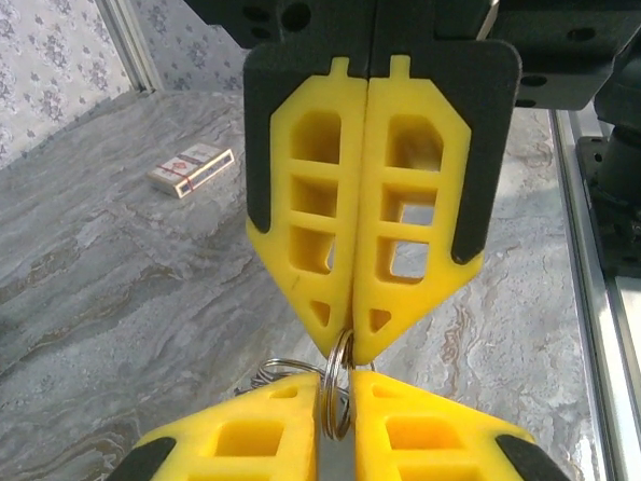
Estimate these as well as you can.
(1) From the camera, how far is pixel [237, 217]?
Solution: 44.3 centimetres
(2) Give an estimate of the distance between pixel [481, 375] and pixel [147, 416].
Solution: 22.8 centimetres
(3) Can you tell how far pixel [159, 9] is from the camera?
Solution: 74.1 centimetres
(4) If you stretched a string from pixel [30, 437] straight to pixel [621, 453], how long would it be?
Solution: 37.2 centimetres
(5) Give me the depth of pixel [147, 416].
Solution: 29.1 centimetres
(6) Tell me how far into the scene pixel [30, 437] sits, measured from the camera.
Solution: 29.1 centimetres
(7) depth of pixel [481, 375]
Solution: 27.8 centimetres
